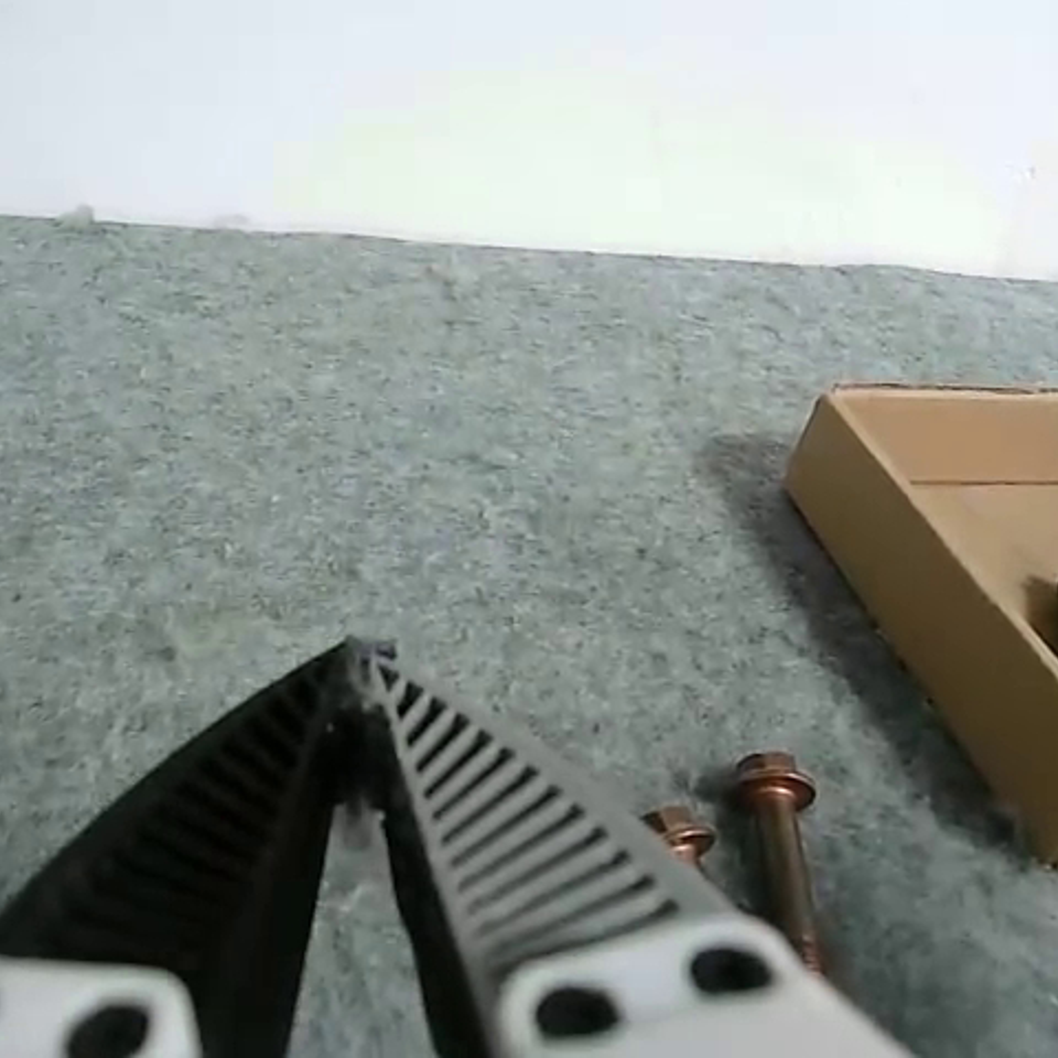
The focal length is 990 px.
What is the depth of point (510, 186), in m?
0.454
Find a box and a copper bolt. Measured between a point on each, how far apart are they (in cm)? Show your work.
Box: pixel (926, 519), depth ~ 28.5 cm
Copper bolt: pixel (695, 836), depth ~ 22.7 cm
Gap across the image ~ 11.0 cm
Depth gap = 28.5 - 22.7 = 5.8 cm
Total distance = sqrt(gap across the image**2 + depth gap**2) = sqrt(11.0**2 + 5.8**2) = 12.4 cm
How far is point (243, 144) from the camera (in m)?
0.421
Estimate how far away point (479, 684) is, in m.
0.267
